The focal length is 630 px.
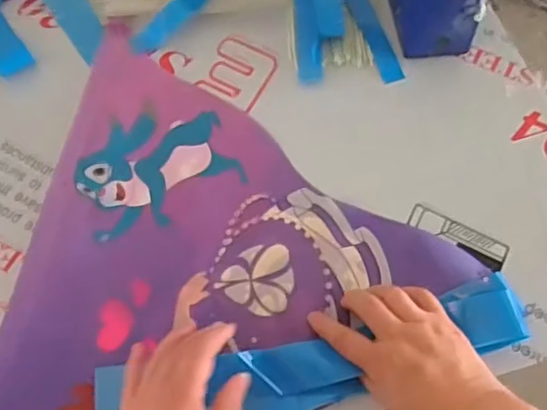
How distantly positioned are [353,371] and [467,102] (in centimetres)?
30.9

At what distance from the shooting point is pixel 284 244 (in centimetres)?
58.1

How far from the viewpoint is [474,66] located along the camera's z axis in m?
0.667

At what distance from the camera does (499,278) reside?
56.1cm

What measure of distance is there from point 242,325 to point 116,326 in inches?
4.27

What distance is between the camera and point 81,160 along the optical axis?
604 mm

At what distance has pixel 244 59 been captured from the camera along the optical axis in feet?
2.185

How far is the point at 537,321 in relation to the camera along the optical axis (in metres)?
0.551

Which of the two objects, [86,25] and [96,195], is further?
[86,25]

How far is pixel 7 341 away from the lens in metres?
0.530

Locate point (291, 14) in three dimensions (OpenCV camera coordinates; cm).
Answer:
(2.0, -20.8, 68.2)

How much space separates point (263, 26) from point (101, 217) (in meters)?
0.274

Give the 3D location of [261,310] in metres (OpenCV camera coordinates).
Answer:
(-0.011, 0.093, 0.553)

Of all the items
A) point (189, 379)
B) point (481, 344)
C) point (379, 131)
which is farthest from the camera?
point (379, 131)

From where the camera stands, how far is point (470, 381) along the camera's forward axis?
0.474 m

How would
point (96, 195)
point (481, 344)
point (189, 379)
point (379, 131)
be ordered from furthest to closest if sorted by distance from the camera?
point (379, 131) > point (96, 195) > point (481, 344) > point (189, 379)

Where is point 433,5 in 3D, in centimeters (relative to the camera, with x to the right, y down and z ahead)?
(16.1, -20.2, 63.6)

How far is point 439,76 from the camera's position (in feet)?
2.173

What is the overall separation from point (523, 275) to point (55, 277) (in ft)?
1.378

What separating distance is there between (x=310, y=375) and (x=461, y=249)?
0.181 meters

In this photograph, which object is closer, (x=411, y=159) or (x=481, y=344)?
(x=481, y=344)

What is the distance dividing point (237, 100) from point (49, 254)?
0.241m

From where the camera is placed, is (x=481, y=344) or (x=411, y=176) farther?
(x=411, y=176)
